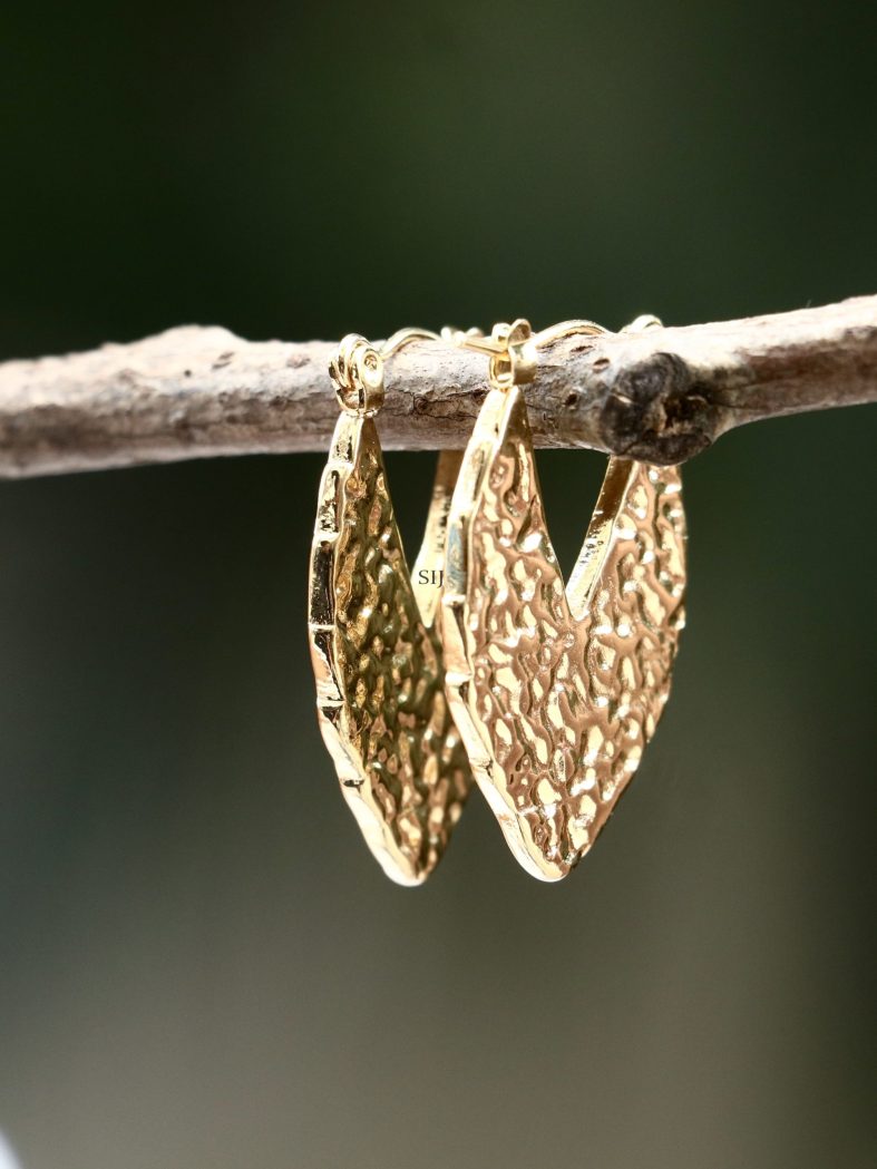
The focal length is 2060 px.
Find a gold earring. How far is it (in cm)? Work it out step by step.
Pixel: (553, 636)
Edges: (544, 332), (563, 875)
Span in pixels = √((563 − 544)² + (875 − 332)²) = 543 px
Physical span ≈ 4.3 cm
Depth = focal length × physical span / span in pixels = 2060 × 4.3 / 543 = 16.3 cm
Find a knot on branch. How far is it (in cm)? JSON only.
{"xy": [658, 410], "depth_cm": 15.2}
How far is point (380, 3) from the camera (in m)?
0.221
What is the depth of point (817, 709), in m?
0.208
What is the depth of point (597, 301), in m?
0.211
